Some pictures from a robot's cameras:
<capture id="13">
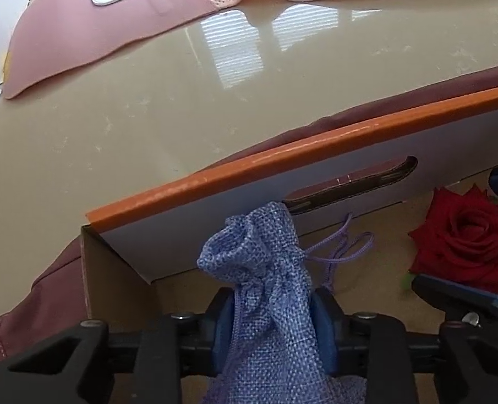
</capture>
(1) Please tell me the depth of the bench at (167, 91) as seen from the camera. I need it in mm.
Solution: 281 mm
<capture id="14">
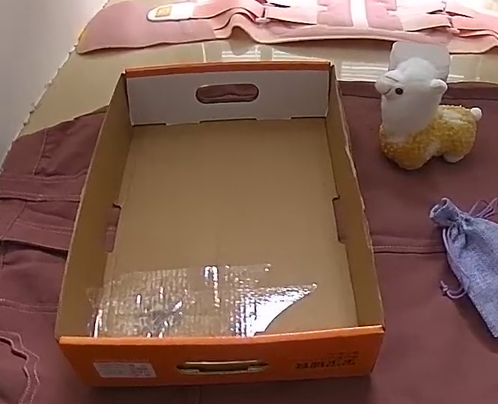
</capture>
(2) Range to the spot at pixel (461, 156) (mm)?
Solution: 560 mm
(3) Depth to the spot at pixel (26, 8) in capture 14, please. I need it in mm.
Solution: 636 mm
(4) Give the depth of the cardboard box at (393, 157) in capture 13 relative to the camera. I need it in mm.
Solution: 169 mm
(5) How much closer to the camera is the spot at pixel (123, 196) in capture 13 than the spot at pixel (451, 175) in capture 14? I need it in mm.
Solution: 300 mm
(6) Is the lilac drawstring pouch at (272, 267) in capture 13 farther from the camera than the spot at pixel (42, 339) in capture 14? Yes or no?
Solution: no
